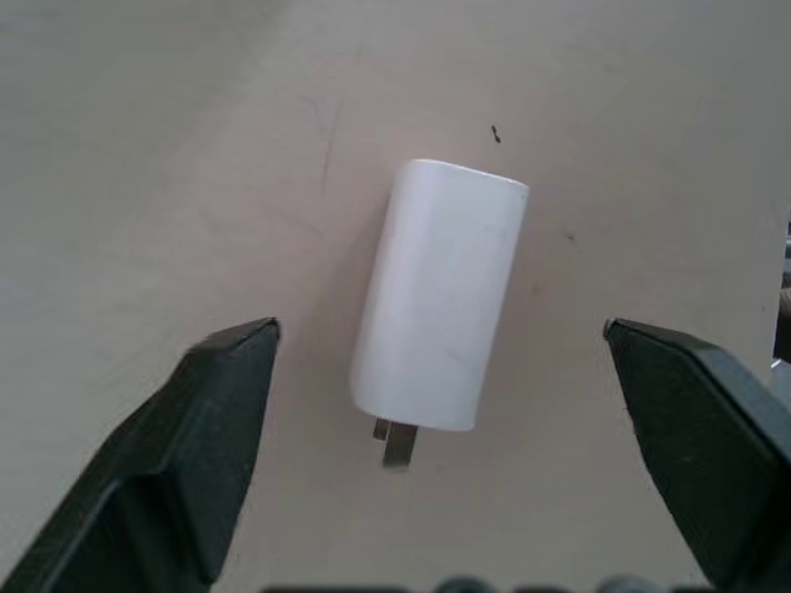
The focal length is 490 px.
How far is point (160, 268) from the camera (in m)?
0.11
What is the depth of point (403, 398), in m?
0.11
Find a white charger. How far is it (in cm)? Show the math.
Pixel: (454, 216)
Edges: (366, 302), (495, 333)
Apparent span = √((495 - 366)² + (333 - 302)²) = 133 px
True span ≈ 3.2 cm
Distance from the camera = focal length · true span / apparent span = 490 · 3.2 / 133 = 11.8 cm
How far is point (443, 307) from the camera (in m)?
0.11
